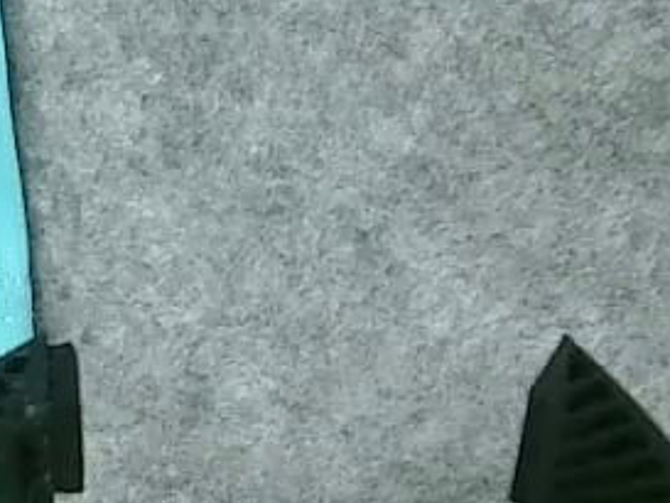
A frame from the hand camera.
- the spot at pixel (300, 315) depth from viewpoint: 222 millimetres
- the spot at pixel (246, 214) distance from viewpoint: 212 millimetres
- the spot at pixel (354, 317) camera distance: 224 millimetres
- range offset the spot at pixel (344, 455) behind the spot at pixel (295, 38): 34 millimetres
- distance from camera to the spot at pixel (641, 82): 217 millimetres
